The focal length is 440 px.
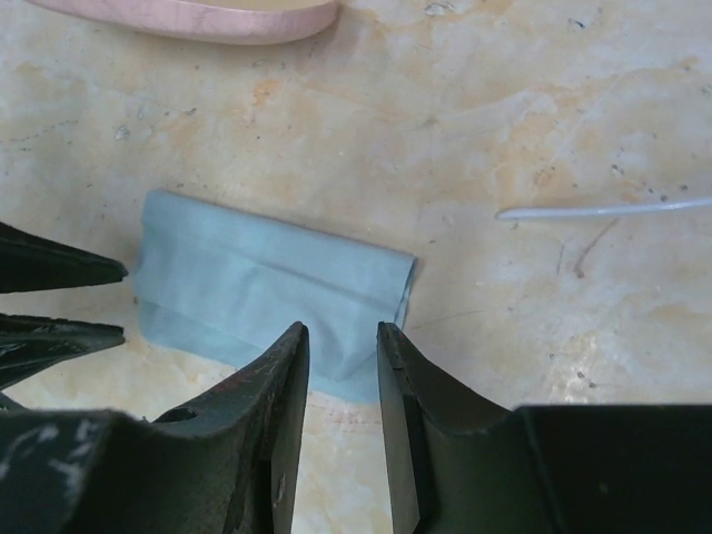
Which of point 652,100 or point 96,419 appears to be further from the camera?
point 652,100

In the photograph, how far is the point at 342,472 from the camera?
194 millimetres

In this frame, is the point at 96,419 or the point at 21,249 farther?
the point at 21,249

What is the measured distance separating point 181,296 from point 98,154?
0.312ft

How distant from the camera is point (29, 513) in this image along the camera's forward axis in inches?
1.15

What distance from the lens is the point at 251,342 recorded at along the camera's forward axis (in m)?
0.21

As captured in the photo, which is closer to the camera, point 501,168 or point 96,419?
point 96,419

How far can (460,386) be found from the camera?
0.09 meters

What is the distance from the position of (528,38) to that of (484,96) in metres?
0.03

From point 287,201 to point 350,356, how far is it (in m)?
0.08

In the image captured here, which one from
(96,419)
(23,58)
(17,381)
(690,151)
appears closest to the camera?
(96,419)

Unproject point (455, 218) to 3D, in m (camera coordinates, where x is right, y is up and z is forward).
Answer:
(0.042, 0.022, 0.184)

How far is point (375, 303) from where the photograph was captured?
19.1 cm

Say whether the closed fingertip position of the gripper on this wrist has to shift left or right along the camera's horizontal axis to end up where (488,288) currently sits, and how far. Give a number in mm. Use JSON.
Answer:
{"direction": "right", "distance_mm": 58}

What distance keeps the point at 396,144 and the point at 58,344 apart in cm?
16.4

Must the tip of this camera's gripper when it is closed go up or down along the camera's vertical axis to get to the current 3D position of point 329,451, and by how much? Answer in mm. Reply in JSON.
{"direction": "down", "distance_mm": 61}

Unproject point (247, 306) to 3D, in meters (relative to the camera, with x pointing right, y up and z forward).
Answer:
(-0.051, -0.017, 0.207)

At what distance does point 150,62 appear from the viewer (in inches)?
8.97

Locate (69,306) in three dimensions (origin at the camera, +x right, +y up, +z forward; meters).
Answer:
(-0.158, -0.020, 0.238)

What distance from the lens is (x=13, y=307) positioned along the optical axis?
0.813ft

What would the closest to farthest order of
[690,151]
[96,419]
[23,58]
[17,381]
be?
[96,419] → [690,151] → [17,381] → [23,58]

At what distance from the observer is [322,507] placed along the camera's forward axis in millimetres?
196

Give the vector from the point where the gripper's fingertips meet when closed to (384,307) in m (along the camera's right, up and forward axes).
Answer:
(0.016, 0.004, 0.040)

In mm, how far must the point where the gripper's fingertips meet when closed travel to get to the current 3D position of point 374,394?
55

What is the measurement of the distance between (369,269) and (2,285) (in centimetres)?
15.8

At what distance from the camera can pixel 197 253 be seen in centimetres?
21.6

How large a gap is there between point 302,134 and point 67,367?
181 millimetres
